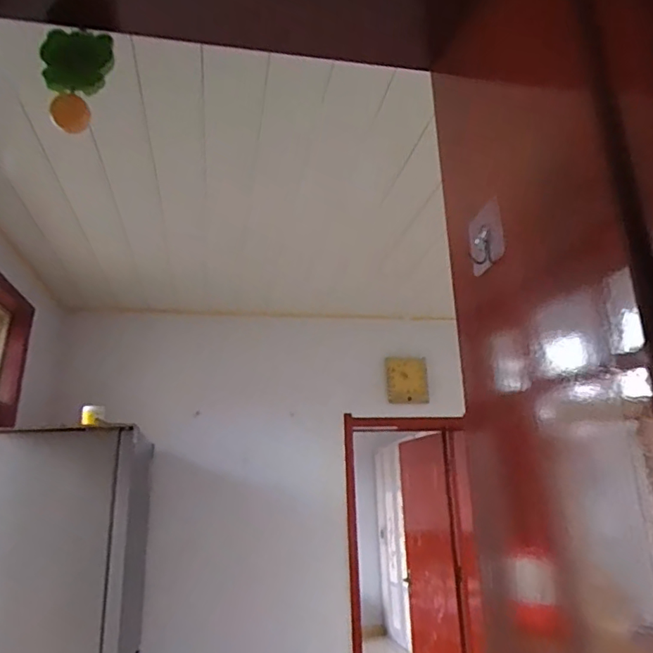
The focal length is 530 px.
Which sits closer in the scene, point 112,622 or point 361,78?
point 361,78

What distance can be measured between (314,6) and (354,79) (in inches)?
31.94

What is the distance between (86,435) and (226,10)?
5.730 ft

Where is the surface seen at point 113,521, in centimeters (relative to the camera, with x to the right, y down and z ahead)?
(-79.9, 73.0, 199.7)

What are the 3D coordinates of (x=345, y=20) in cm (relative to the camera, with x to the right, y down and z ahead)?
(3.6, -56.9, 98.8)

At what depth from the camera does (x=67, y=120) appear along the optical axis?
552 mm

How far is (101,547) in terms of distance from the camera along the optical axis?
1966mm

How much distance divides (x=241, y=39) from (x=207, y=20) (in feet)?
0.279

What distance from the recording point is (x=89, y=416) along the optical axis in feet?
6.862

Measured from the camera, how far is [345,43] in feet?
3.316

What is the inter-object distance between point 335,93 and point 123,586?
1937 mm

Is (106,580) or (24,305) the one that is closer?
(106,580)

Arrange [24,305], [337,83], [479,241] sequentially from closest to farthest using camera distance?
[479,241], [337,83], [24,305]

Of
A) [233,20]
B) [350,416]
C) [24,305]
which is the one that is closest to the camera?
[233,20]

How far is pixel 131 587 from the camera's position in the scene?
6.793ft

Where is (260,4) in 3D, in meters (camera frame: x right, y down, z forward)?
(-0.107, -0.522, 0.863)

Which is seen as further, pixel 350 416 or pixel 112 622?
pixel 350 416

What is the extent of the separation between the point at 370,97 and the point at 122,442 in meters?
1.577

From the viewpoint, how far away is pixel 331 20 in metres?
0.985

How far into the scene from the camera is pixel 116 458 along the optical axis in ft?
6.823

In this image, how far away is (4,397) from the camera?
2.309 m

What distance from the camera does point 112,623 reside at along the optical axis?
6.381 feet

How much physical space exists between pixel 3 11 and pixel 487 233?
0.502m
